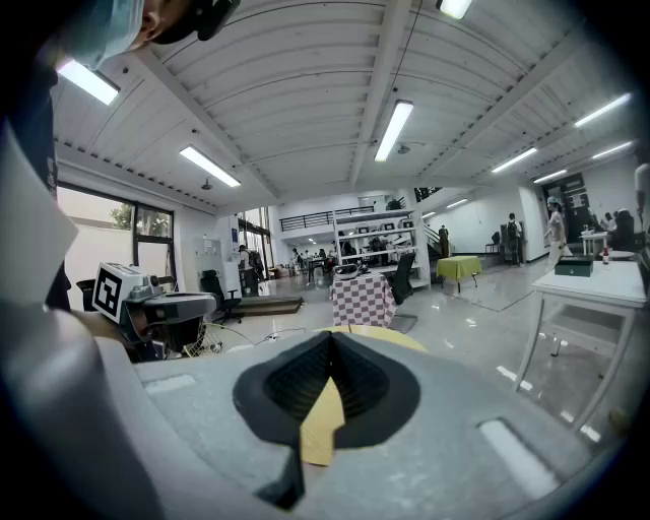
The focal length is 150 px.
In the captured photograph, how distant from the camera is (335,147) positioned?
95.43 inches

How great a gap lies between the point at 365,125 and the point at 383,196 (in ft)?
11.007

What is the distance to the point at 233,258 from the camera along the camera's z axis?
4.204 meters

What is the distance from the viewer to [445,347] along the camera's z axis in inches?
48.91

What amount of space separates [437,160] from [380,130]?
1869 millimetres

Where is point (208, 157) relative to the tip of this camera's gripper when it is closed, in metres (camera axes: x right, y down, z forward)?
(-1.630, -1.415, 1.480)

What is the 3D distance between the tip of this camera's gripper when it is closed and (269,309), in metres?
3.710

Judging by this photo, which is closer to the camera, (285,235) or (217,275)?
(217,275)

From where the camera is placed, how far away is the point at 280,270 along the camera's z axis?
5088mm

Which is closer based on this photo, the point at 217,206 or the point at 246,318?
the point at 246,318

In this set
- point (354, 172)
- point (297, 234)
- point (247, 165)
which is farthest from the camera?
point (297, 234)

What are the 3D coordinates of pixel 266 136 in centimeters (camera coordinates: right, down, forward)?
(-91.8, -181.5, 188.5)

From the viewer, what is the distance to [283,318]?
2.991 m

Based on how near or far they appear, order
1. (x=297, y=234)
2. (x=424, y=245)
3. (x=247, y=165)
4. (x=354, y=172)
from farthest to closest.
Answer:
(x=297, y=234)
(x=424, y=245)
(x=354, y=172)
(x=247, y=165)

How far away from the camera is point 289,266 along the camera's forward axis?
5084 mm

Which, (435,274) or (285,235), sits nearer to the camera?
(435,274)

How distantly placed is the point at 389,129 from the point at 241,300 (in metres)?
4.318

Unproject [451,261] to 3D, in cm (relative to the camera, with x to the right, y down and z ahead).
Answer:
(254.9, 10.5, 265.1)

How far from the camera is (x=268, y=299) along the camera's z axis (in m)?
3.710

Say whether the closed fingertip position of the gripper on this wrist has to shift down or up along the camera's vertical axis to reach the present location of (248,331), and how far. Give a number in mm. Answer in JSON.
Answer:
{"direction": "down", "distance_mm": 1314}

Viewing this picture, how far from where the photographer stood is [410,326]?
1.833 meters

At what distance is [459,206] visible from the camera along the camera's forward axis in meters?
4.246

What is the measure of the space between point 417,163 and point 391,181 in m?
0.835

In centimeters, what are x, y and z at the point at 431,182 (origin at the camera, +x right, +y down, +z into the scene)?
(294.1, -210.4, 361.7)

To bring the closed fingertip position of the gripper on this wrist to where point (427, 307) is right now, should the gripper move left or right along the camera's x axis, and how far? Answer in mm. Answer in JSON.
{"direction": "right", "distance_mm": 1741}

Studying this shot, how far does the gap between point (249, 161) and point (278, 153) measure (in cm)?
54.2

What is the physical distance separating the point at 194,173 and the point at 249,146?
1.321 meters
